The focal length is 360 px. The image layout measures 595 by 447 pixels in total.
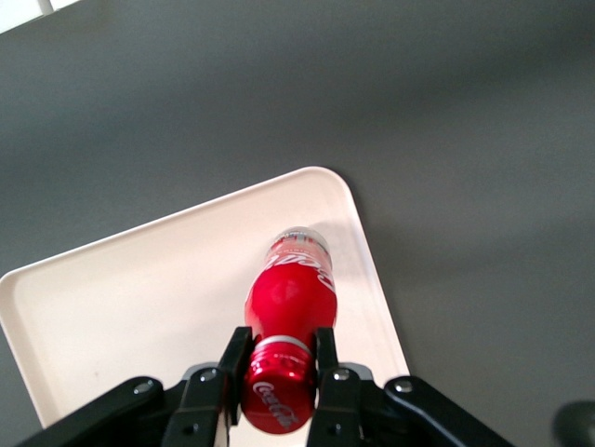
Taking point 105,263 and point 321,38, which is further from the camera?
point 105,263

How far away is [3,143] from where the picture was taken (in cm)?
33.8

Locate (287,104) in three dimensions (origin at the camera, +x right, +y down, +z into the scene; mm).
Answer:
(-12, -104, 312)

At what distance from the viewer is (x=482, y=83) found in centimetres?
29.6

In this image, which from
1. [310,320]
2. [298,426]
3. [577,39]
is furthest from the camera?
[577,39]

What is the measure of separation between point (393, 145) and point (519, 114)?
0.347 ft

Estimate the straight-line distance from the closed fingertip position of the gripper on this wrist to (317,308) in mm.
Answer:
26

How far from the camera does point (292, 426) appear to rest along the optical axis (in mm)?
126

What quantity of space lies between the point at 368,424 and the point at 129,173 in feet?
1.02

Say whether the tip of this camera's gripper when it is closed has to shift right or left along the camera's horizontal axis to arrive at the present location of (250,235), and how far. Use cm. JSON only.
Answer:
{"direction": "left", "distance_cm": 3.7}

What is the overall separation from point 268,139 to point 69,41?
0.20 metres

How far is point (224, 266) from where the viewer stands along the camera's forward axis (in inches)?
12.99

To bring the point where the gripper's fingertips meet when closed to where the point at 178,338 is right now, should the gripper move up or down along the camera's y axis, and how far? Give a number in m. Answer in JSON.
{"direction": "down", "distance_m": 0.056}

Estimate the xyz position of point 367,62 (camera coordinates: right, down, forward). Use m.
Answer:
(0.056, -0.137, 0.303)

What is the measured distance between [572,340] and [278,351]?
0.31 m

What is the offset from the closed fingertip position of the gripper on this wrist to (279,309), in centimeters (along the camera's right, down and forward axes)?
(0.0, -1.5, 0.6)

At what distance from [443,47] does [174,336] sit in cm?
35.3

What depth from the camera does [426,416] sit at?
0.09 metres

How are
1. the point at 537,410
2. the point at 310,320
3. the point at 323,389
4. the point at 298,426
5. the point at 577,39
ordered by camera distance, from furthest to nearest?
the point at 537,410, the point at 577,39, the point at 310,320, the point at 298,426, the point at 323,389

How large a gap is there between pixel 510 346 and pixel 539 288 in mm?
58

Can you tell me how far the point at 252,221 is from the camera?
324 mm

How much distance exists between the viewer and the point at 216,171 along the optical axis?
323 mm

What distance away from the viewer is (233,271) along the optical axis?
33.0 centimetres

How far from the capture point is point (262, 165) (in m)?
0.32

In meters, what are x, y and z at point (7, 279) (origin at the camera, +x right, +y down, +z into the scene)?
(-0.288, 0.055, 0.347)

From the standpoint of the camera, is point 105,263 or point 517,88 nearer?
point 517,88
